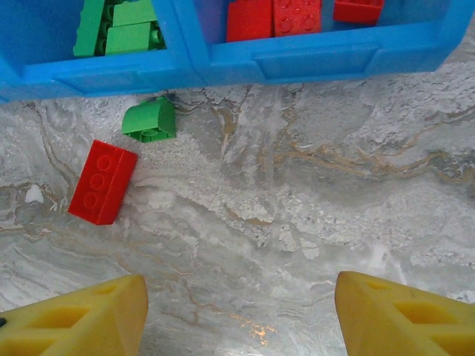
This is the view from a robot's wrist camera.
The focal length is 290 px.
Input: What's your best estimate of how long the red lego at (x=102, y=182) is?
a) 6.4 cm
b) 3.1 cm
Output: a
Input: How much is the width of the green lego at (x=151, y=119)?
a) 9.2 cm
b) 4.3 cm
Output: b
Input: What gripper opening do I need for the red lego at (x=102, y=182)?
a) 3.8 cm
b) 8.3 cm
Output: a
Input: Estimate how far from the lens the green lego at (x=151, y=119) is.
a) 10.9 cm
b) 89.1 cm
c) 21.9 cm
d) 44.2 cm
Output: c
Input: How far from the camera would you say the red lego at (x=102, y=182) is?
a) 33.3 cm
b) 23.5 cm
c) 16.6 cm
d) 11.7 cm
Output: b
